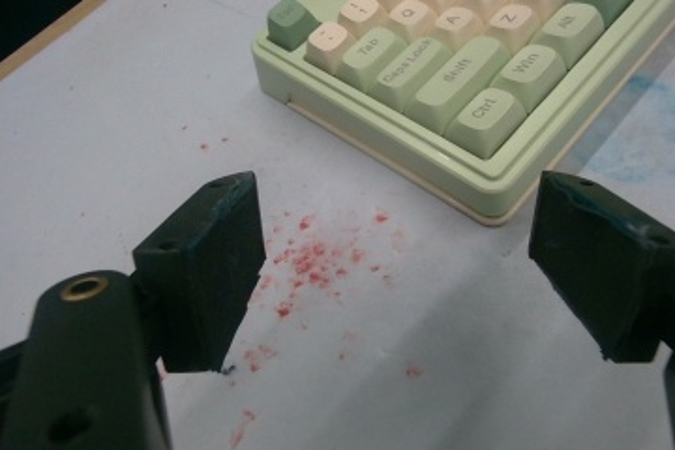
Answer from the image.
If you guide a person sharing the camera's view toward the keyboard at pixel 464,87 by clock directions, with 12 straight ahead, is it closer to 3 o'clock or 9 o'clock?
3 o'clock
Does the part of the keyboard at pixel 464,87 fall inside the left half of the frame?
no
